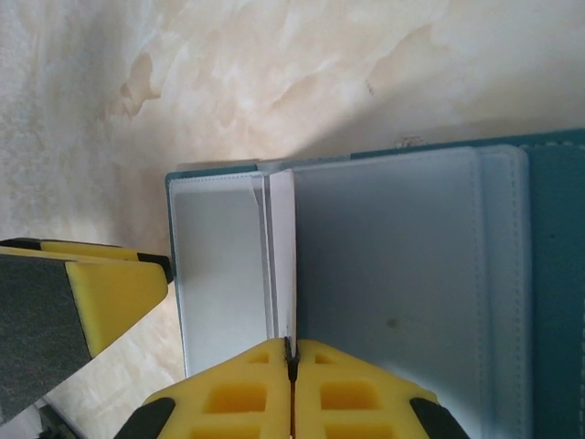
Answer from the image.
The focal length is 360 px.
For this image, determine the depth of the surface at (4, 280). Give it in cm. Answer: 12 cm.
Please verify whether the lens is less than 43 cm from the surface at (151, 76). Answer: Yes.
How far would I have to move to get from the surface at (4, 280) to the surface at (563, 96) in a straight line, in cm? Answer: 16 cm.
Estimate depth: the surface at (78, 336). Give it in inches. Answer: 5 in.
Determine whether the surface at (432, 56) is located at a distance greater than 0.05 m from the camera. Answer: Yes.
